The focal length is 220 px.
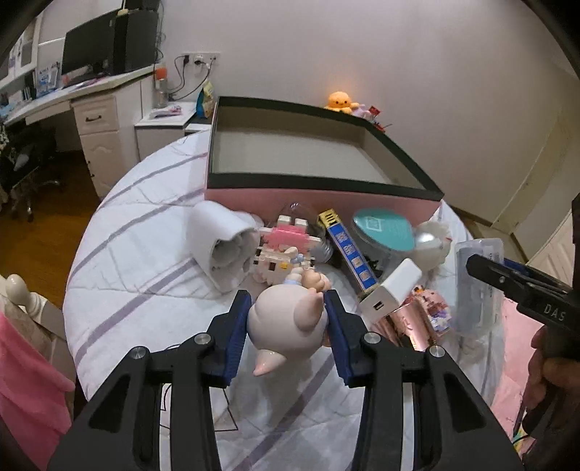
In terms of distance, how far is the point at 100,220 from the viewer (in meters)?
0.17

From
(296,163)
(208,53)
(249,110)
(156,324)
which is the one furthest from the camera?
(208,53)

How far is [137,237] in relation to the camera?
16.4 centimetres

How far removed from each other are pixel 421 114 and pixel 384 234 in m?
1.64

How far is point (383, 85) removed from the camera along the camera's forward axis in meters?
1.10

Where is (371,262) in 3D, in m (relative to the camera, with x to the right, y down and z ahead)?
(0.082, 0.023, 0.200)

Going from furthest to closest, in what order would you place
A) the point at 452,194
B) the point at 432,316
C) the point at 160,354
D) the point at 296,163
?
the point at 452,194 → the point at 296,163 → the point at 432,316 → the point at 160,354

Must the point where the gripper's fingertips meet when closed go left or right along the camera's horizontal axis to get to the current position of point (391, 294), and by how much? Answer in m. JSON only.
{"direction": "right", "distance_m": 0.077}

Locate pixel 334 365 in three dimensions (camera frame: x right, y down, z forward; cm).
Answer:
(3.4, 8.8, 13.4)

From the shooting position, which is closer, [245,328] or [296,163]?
[245,328]

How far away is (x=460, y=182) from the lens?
1.65m

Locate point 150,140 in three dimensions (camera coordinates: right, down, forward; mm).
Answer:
(-716, -527, 958)

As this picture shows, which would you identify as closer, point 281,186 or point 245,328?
point 245,328

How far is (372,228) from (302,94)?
1324mm

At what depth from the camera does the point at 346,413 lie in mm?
111

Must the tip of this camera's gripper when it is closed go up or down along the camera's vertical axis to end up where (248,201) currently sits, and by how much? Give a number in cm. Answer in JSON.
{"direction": "up", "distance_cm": 6.5}

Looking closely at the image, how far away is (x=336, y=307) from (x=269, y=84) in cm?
141.3

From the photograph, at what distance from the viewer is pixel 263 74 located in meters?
1.07

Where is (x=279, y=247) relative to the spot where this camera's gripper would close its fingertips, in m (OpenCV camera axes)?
(-0.003, -0.028, 0.022)

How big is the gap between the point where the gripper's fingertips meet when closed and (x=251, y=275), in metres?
0.05

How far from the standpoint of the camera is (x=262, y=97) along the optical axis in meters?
1.18

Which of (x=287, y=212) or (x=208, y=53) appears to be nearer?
(x=287, y=212)

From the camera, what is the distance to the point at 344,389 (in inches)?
4.83

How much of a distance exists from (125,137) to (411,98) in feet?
5.83

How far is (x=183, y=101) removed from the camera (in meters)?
1.13

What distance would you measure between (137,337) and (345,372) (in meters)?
0.13

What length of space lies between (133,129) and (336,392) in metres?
1.32
